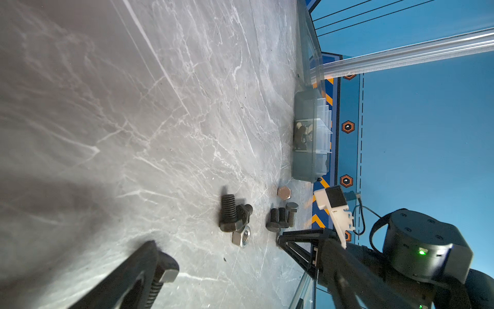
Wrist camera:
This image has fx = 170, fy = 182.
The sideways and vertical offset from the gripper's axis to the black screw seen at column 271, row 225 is 2.1 in right and 5.6 in down.
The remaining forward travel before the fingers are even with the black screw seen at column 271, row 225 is 5.5 in.
